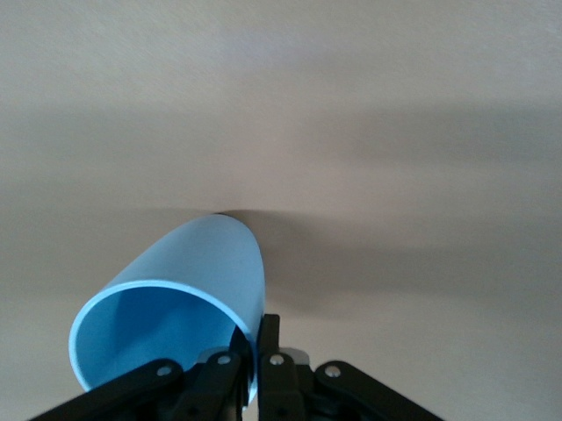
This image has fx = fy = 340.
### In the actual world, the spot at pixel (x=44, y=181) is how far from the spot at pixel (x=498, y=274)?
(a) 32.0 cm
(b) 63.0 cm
a

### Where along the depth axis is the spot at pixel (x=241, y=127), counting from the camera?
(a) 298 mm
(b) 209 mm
b

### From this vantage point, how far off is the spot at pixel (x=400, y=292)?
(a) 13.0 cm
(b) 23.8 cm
b

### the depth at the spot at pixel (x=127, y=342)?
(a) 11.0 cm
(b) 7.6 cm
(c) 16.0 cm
c

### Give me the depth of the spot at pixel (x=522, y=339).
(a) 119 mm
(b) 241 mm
b

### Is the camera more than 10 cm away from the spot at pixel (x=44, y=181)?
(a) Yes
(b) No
a

